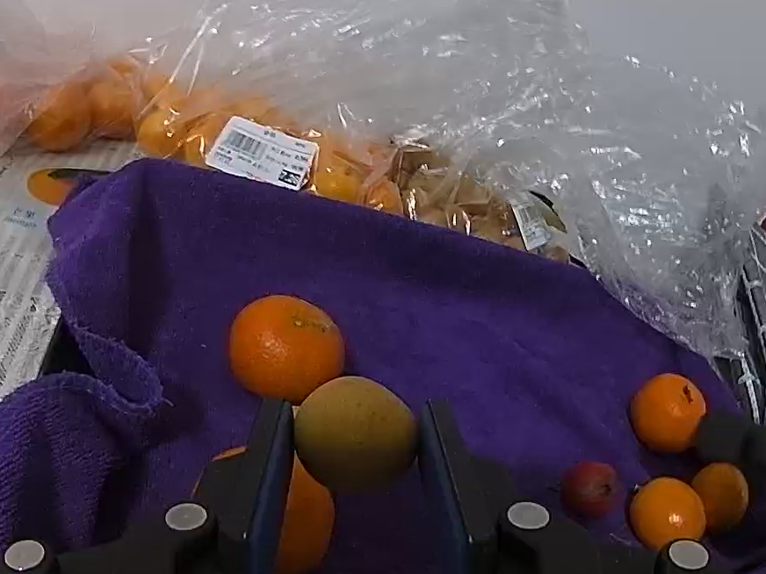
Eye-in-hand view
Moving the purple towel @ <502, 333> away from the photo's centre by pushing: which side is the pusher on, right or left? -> Left
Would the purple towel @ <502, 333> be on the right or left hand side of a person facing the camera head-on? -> Left
